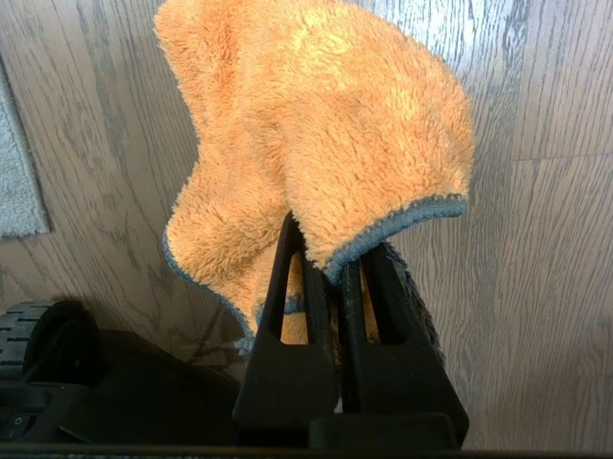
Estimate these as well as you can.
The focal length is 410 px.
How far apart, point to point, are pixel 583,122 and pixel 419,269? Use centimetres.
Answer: Around 23.6 centimetres.
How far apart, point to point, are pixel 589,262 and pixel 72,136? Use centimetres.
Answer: Around 62.6 centimetres.
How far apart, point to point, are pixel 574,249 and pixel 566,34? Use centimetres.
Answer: Around 24.6 centimetres.
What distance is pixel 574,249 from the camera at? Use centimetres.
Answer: Looks like 50.3 centimetres.
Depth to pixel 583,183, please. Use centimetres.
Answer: About 46.9 centimetres.
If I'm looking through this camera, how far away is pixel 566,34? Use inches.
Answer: It's roughly 16.0 inches from the lens.
